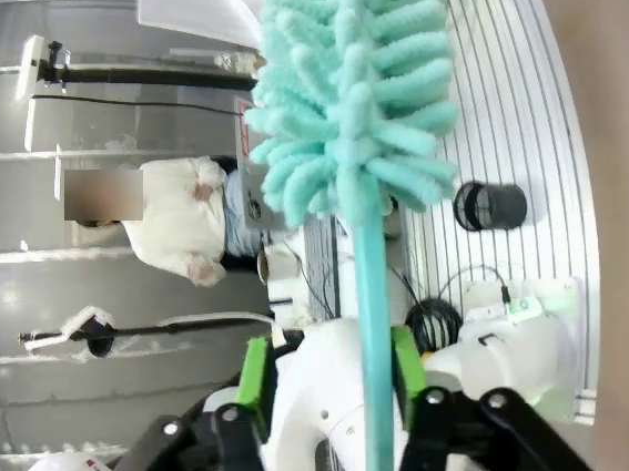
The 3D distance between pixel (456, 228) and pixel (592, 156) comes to 290 millimeters.
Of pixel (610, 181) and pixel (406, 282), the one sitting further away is pixel (406, 282).
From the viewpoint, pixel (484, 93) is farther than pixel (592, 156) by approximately 194 millimeters.
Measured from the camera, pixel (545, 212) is 478 millimeters away.
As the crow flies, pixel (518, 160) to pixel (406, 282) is 322 millimeters.
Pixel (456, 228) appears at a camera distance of 642 millimeters.
